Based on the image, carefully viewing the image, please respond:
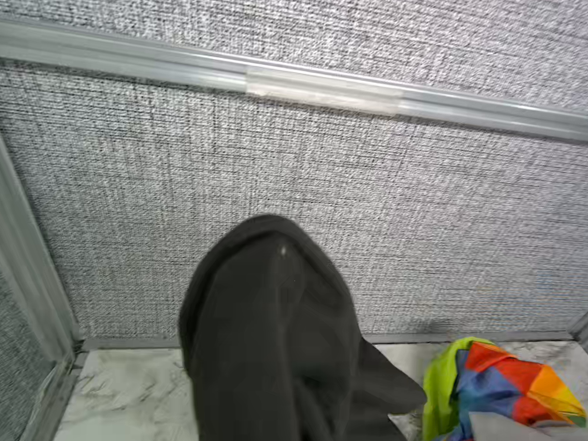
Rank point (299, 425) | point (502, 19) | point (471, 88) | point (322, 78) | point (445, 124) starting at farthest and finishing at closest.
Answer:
point (445, 124) → point (471, 88) → point (502, 19) → point (322, 78) → point (299, 425)

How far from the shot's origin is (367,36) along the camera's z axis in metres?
0.380

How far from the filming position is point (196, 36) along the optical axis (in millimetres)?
358

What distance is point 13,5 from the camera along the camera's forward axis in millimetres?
318

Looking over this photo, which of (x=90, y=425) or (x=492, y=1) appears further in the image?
(x=90, y=425)

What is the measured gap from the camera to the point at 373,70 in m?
0.403

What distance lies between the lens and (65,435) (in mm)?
442

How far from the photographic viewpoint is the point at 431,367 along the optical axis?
58.1 centimetres

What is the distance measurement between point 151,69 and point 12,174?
0.793 feet

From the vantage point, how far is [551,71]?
43.3cm

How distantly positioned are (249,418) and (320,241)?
1.634 feet

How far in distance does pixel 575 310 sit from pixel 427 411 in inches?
20.89

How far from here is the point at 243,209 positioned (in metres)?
0.501

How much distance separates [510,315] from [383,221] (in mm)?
465

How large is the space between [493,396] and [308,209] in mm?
428

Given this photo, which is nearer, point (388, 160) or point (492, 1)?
point (492, 1)

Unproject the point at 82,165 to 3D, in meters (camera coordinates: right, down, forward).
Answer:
(-0.296, -0.071, 0.425)

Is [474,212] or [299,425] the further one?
[474,212]

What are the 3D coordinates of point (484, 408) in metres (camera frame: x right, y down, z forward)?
(0.305, 0.283, 0.485)

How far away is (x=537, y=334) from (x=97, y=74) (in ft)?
3.410

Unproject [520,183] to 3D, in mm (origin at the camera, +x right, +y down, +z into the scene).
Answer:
(390, -60, 538)

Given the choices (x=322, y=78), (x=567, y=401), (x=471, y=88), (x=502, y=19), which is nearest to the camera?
(x=322, y=78)

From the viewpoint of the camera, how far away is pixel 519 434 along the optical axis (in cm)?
42.6
